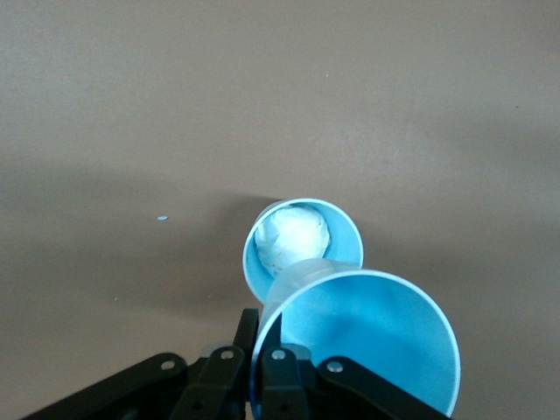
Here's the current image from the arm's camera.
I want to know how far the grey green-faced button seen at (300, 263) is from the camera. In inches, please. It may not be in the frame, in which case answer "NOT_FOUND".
NOT_FOUND
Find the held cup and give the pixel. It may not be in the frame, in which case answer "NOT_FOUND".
(367, 338)
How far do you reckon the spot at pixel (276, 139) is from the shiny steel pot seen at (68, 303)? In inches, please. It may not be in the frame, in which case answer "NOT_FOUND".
NOT_FOUND
